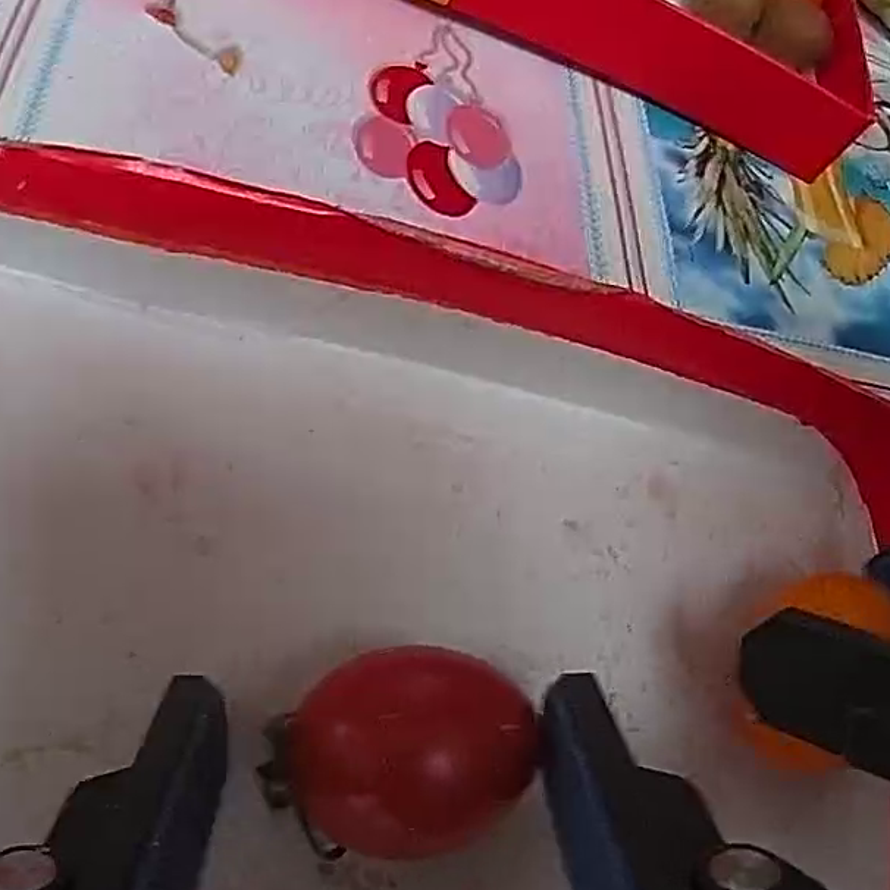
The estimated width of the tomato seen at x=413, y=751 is 34mm.
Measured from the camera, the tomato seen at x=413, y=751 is 106mm away.
